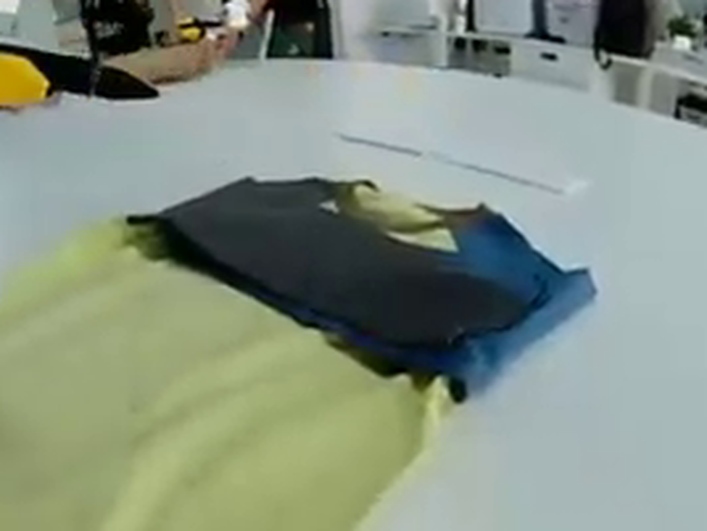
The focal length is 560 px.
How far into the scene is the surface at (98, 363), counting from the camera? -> around 11.4 inches
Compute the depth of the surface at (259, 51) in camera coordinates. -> around 66.3 inches
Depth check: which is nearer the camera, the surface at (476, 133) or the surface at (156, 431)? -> the surface at (156, 431)
